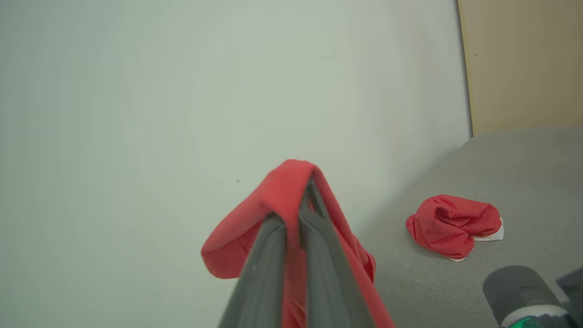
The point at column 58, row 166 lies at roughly 37.5 cm from the camera.
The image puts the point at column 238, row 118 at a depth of 55.8 cm.
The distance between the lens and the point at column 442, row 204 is 47.3 cm.
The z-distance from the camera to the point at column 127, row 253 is 43.0 cm.
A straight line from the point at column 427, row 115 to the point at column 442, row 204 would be 69.5 cm long.
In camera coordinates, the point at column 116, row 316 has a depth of 41.5 cm.
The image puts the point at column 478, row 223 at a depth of 46.5 cm.
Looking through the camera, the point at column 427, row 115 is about 102.4 cm away.
